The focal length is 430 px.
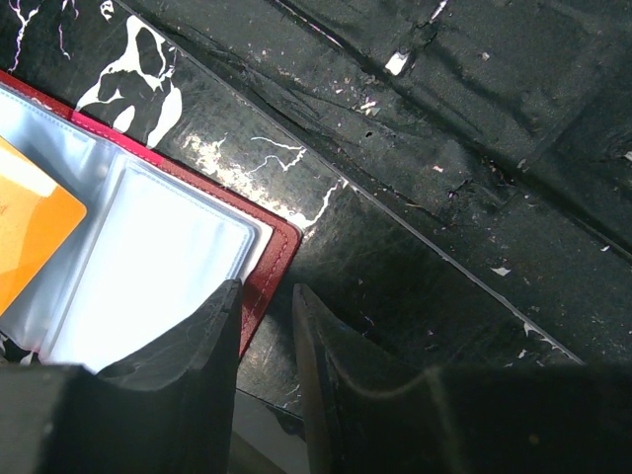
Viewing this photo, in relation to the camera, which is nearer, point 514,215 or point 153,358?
point 153,358

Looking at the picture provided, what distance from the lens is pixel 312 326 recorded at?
10.1 centimetres

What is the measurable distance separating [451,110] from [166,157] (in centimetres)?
10.1

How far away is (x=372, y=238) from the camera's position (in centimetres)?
14.6

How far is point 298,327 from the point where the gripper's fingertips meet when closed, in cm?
2.0

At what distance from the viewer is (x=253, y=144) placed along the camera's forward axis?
0.150 meters

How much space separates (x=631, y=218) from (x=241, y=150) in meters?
0.124

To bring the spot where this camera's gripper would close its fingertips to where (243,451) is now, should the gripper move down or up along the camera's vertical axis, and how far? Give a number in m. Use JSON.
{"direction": "down", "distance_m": 0.065}

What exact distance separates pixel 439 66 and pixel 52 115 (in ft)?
0.471

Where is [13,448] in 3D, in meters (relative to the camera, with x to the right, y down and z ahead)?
(-0.021, 0.015, 0.027)

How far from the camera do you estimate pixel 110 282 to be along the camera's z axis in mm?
159

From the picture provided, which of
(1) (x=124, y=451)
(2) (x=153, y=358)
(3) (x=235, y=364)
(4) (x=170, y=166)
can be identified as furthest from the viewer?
(4) (x=170, y=166)

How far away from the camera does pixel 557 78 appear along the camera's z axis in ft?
0.441

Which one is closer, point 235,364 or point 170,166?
point 235,364

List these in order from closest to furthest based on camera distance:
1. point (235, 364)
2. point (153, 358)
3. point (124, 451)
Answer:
point (124, 451) < point (153, 358) < point (235, 364)

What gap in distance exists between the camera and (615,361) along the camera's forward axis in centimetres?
15.3

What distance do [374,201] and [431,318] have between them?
4.3cm

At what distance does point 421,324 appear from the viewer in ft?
0.479

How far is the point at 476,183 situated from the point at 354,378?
10.5 cm

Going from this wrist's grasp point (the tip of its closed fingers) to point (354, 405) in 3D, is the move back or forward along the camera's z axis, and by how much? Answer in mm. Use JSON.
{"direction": "back", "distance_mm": 98}

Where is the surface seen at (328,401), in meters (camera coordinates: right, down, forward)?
(0.002, 0.026, 0.069)

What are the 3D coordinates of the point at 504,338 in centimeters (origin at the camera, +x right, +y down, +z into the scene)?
(5.9, 3.2, 14.1)

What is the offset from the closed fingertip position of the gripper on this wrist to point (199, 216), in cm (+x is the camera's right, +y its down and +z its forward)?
(-2.4, -2.6, 0.2)

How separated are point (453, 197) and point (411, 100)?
0.036m

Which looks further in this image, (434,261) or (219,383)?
(434,261)

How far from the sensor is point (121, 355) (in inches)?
6.34

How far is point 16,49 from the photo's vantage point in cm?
16.4
